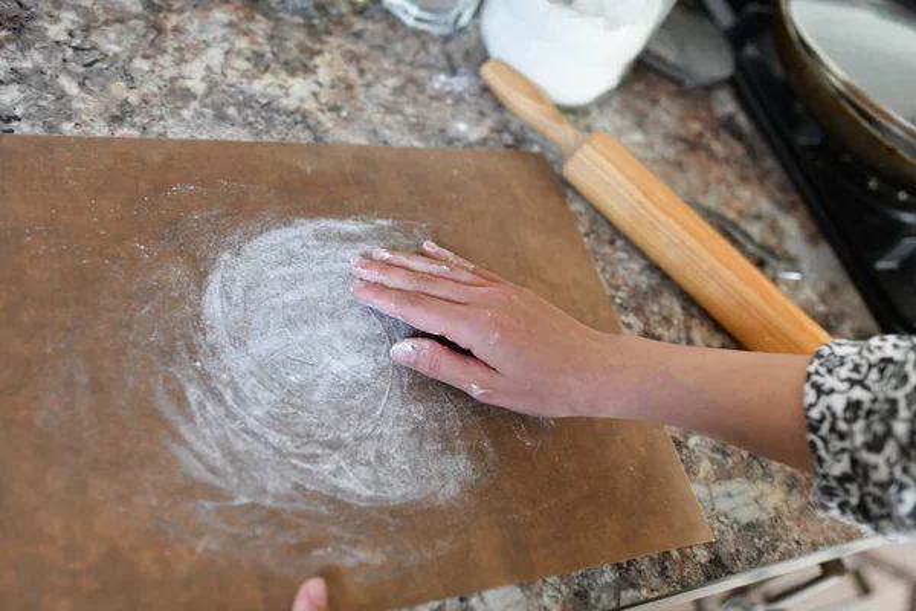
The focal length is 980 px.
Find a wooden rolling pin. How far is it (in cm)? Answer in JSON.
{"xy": [664, 225], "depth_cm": 72.3}
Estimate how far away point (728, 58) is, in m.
0.941
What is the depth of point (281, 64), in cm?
72.3
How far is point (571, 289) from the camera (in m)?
0.695
